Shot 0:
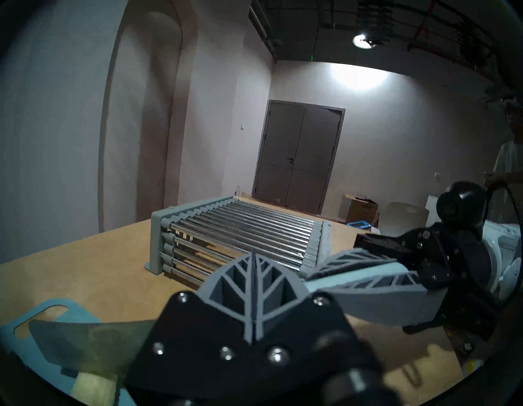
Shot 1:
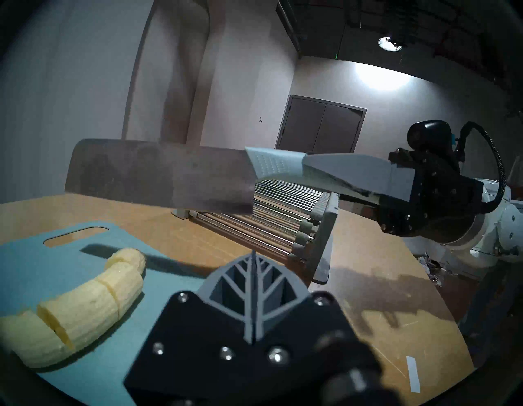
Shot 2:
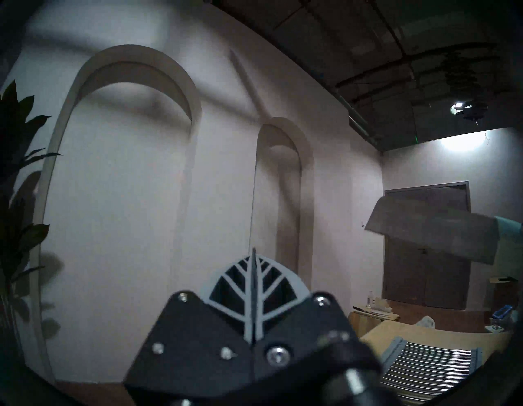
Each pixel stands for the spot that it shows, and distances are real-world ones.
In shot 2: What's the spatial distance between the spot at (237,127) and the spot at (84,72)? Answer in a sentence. The segment joining the spot at (237,127) and the spot at (84,72) has a length of 1.08 m.
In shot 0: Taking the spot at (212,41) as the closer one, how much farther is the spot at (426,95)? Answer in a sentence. The spot at (426,95) is more remote from the camera than the spot at (212,41) by 1.26 m.
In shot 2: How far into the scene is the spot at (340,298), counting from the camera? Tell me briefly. The camera depth at the spot at (340,298) is 2.20 m.
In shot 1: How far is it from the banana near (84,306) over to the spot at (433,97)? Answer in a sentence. The direct distance between the banana near (84,306) and the spot at (433,97) works out to 4.82 m.
